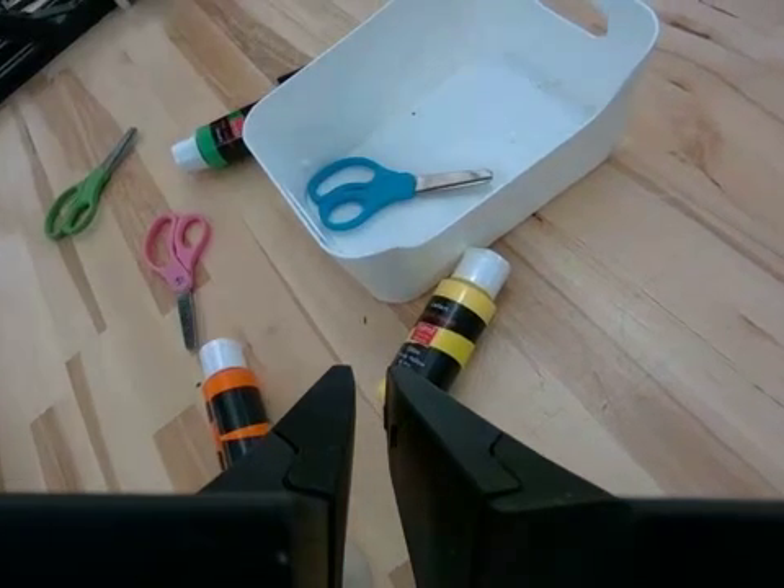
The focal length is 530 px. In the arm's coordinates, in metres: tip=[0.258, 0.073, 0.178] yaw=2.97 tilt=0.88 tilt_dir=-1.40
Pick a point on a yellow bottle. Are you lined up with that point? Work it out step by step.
Yellow bottle: at (454, 319)
Going straight down, the gripper lands at: (483, 490)
Offset right in the image ≈ 0.000 m
Offset up in the image ≈ 0.081 m
Image right, in the arm's axes = (cos(yaw), sin(yaw)) = (cos(2.97), sin(2.97)) = (-0.985, 0.171)
Image up, in the arm's axes = (-sin(yaw), cos(yaw)) = (-0.171, -0.985)
Move = offset right × image right + offset up × image up = 0.000 × (-0.985, 0.171) + 0.081 × (-0.171, -0.985) = (-0.014, -0.080) m
Target = tip + move = (0.258, 0.073) + (-0.014, -0.080) = (0.244, -0.007) m
Distance to move = √((-0.014)² + (-0.080)²) = 0.081 m
Lined up (within 0.02 m)? 0.081 ≥ 0.02, so no
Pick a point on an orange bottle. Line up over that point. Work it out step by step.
Orange bottle: at (231, 400)
Going straight down, the gripper lands at: (483, 490)
Offset right in the image ≈ -0.131 m
Offset up in the image ≈ 0.050 m
Image right, in the arm's axes = (cos(yaw), sin(yaw)) = (cos(2.97), sin(2.97)) = (-0.985, 0.171)
Image up, in the arm's axes = (-sin(yaw), cos(yaw)) = (-0.171, -0.985)
Move = offset right × image right + offset up × image up = -0.131 × (-0.985, 0.171) + 0.050 × (-0.171, -0.985) = (0.120, -0.072) m
Target = tip + move = (0.258, 0.073) + (0.120, -0.072) = (0.378, 0.001) m
Distance to move = √(0.120² + (-0.072)²) = 0.140 m
Lined up already (within 0.02 m)? 0.140 ≥ 0.02, so no
